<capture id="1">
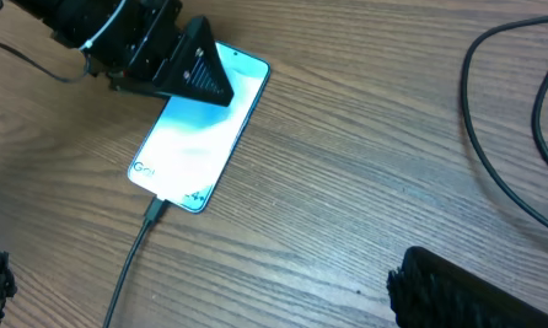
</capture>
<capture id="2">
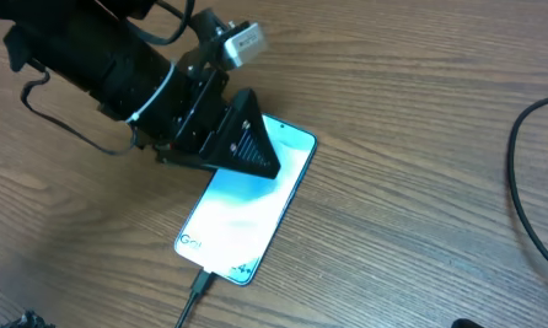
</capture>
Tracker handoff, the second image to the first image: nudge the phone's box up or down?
up
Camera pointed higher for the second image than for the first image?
yes
